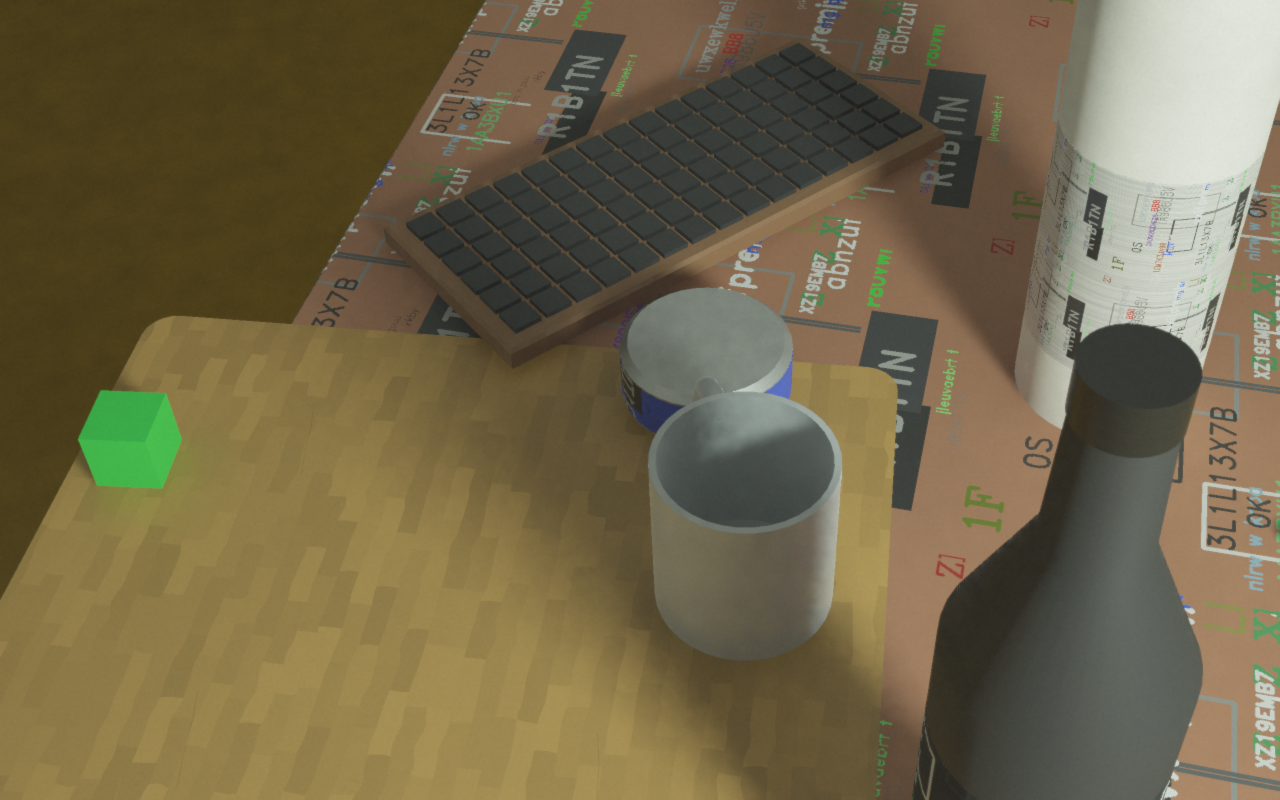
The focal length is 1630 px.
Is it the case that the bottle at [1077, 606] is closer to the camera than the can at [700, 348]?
Yes.
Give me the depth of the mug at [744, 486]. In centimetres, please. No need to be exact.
The camera sees the mug at [744, 486] at a depth of 74 centimeters.
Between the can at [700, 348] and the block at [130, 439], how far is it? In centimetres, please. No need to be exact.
Between the block at [130, 439] and the can at [700, 348], the distance is 27 centimeters.
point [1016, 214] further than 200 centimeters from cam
No.
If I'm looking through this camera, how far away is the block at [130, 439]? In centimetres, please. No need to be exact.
The block at [130, 439] has a depth from the camera of 77 centimeters.
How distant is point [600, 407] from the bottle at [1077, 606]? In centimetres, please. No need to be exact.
Measured point to point, the bottle at [1077, 606] and point [600, 407] are 41 centimeters apart.
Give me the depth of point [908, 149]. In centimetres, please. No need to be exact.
Relative to the camera, point [908, 149] sits at a depth of 94 centimeters.
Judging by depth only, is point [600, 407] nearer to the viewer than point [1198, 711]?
No.
